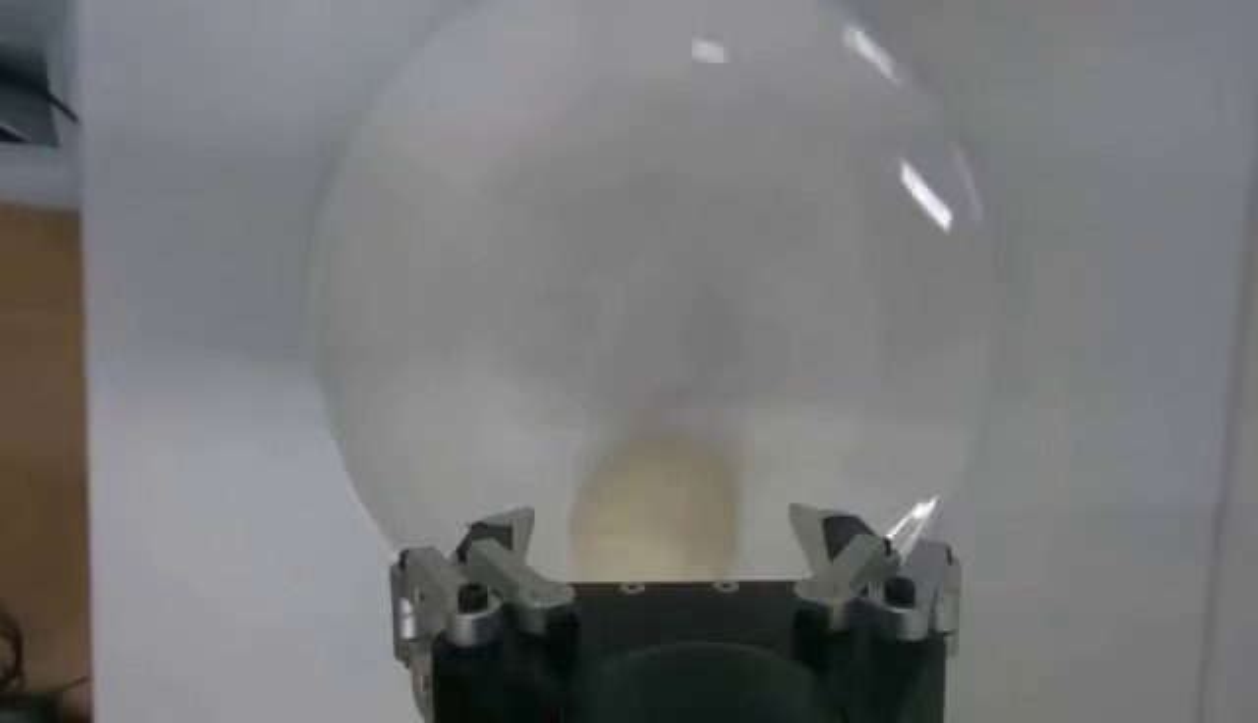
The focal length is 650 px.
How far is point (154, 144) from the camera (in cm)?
26.6
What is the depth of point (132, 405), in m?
0.272
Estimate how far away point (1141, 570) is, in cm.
37.6
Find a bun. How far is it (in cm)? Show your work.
Location: (653, 509)
Opposite edges: (574, 507), (738, 507)
Apparent span = 738 - 574 = 164 px
True span ≈ 8.0 cm
Depth = focal length * true span / apparent span = 650 * 8.0 / 164 = 31.7 cm
